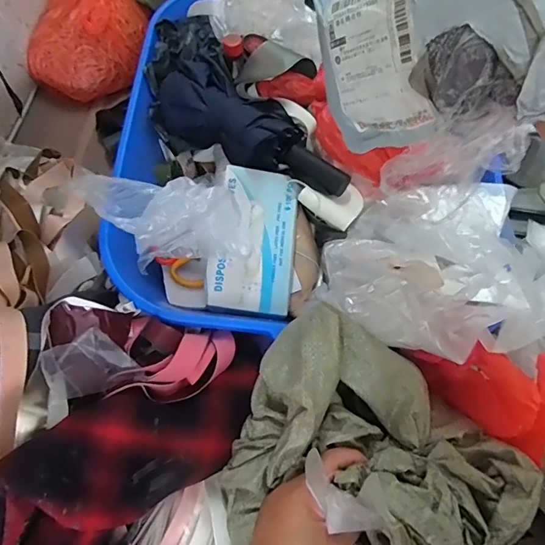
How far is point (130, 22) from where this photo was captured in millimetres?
817

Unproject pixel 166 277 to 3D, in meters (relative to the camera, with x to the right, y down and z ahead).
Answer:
(-0.140, 0.007, 0.573)

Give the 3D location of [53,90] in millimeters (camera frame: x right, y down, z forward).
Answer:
(-431, -358, 848)

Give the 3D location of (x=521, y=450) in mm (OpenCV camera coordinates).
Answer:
(255, 182, 441)

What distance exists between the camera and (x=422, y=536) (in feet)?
1.07

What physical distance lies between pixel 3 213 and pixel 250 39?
18.29 inches

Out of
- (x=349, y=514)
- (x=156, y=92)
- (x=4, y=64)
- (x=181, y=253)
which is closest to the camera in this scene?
(x=349, y=514)

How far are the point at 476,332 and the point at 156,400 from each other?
33.9cm

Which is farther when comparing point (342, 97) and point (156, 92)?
point (156, 92)

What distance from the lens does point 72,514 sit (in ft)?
1.23

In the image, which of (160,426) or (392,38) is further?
(160,426)

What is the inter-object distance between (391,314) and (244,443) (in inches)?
8.01

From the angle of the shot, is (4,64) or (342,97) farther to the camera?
(4,64)

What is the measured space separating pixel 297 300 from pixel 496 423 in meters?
0.27

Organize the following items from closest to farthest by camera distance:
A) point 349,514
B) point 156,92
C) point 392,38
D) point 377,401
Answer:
point 392,38, point 349,514, point 377,401, point 156,92

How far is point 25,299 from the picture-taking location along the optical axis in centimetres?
48.2

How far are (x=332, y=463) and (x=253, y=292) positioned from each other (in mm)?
234

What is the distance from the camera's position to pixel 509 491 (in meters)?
0.40

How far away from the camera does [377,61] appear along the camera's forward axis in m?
0.32

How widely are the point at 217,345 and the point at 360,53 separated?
31.9cm

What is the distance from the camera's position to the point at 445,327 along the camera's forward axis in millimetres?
471

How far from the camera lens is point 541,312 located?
0.47 metres

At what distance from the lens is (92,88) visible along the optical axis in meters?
0.82
